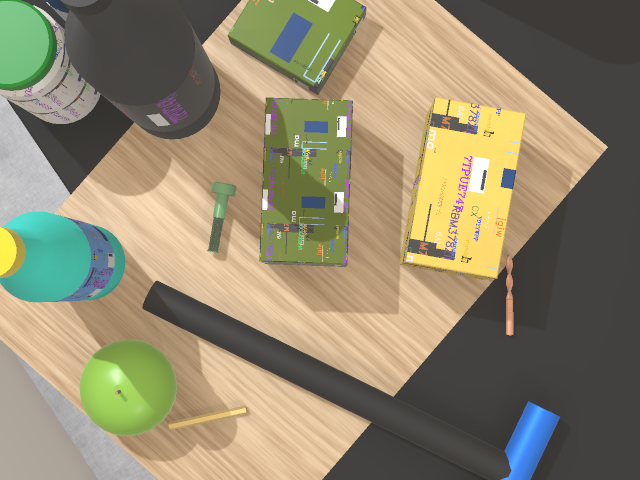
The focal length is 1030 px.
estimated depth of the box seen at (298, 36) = 79.5 centimetres.
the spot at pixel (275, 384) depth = 81.1 centimetres.
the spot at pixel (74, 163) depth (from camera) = 82.2 centimetres.
